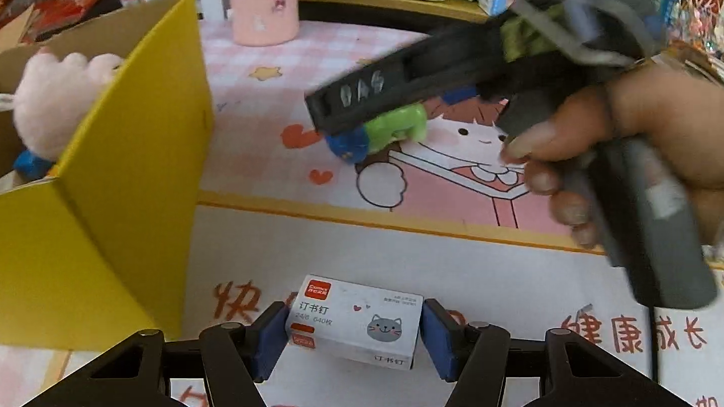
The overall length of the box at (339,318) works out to 4.9 centimetres.
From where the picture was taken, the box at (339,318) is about 13.7 centimetres away.
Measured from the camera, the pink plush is 18.0 centimetres away.
